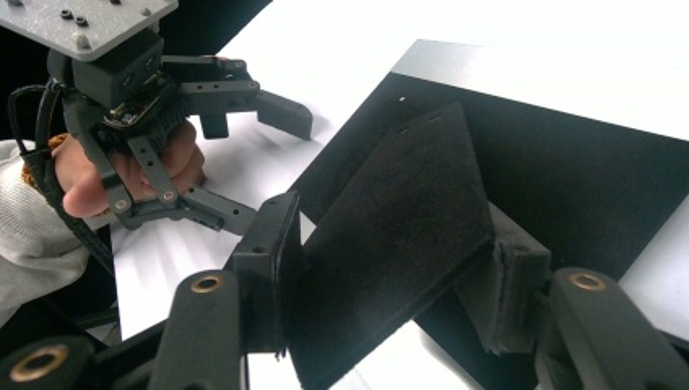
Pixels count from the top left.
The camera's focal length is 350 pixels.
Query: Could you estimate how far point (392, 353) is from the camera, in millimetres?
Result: roughly 135 millimetres
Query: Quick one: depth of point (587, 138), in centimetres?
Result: roughly 12.6 centimetres
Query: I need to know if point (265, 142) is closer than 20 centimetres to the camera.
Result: no
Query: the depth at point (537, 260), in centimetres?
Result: roughly 6.8 centimetres
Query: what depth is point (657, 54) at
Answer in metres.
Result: roughly 0.149 metres
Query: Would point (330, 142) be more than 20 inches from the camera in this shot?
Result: no
